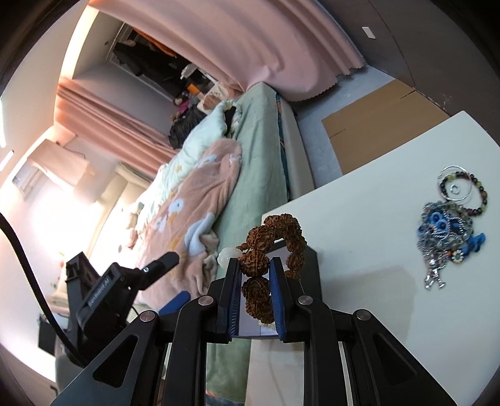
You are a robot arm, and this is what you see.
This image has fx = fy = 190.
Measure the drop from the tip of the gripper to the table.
12.9 centimeters.
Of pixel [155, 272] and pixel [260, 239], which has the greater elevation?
Pixel [155, 272].
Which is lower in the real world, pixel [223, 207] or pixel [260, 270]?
Pixel [223, 207].
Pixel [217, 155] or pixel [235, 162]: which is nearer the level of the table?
Pixel [235, 162].
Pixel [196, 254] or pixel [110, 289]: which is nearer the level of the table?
Pixel [196, 254].
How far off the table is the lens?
21.8 centimeters.
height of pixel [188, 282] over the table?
3.9 centimeters.
